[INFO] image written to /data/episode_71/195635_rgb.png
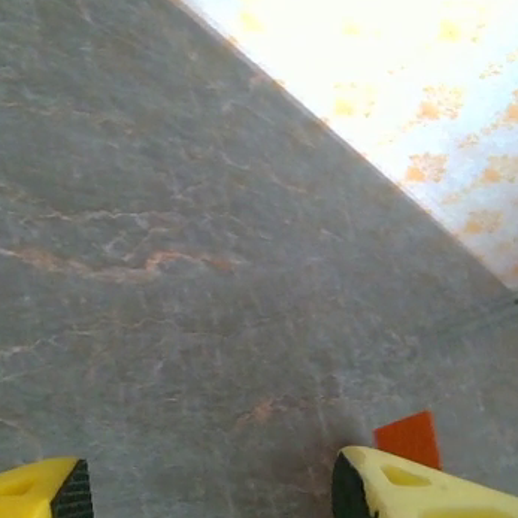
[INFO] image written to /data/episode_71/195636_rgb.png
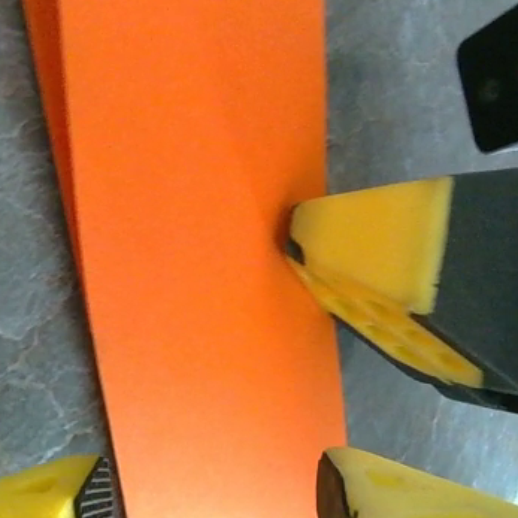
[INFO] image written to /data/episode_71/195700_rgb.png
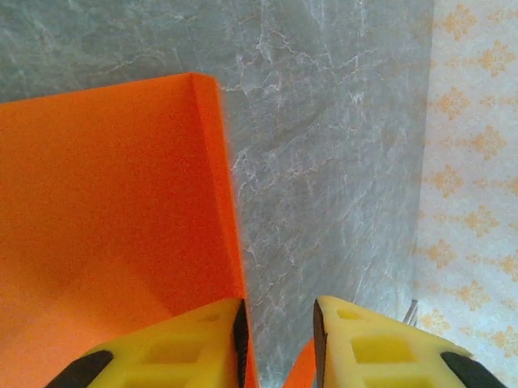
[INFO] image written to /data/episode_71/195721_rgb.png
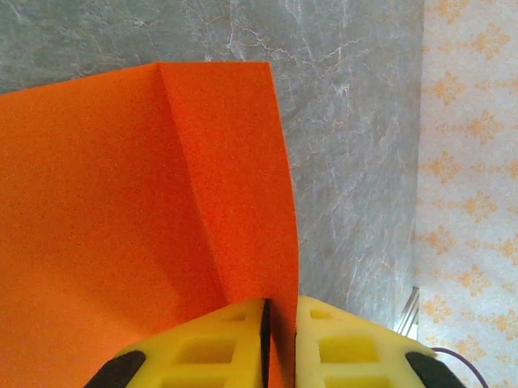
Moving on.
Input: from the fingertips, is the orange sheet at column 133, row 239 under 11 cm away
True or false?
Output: True.
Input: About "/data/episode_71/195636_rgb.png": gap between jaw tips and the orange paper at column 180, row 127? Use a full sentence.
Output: The orange paper at column 180, row 127 lies roughly 7.0 cm from the fingertips.
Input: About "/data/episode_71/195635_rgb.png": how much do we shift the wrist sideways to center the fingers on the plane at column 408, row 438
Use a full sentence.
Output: The off-center distance of the plane at column 408, row 438 from the gripper centerline is 13.8 cm right.
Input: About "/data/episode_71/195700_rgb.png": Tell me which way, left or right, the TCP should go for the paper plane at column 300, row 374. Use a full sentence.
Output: The side of the gripper that the paper plane at column 300, row 374 is on is the right.
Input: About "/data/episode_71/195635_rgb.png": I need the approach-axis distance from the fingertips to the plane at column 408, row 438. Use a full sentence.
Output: The axial distance from the jaws to the plane at column 408, row 438 is 24.6 cm.
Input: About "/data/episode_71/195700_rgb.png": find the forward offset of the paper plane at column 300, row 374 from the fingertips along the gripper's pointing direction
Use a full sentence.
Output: The forward distance from the fingertips along the gripper's axis to the paper plane at column 300, row 374 is 9.2 cm.
